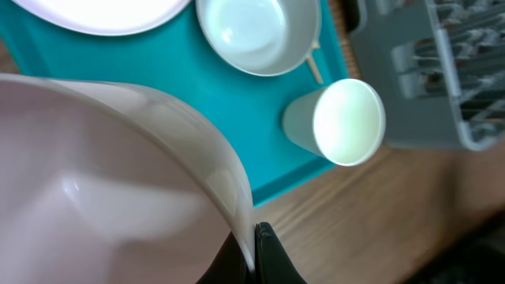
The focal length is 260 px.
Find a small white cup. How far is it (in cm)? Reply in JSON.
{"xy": [334, 118], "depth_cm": 27.4}
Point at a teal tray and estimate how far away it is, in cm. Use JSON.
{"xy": [163, 58], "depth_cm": 25.4}
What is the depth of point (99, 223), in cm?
11.8
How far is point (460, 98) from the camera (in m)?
0.37
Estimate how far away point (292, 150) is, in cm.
30.8
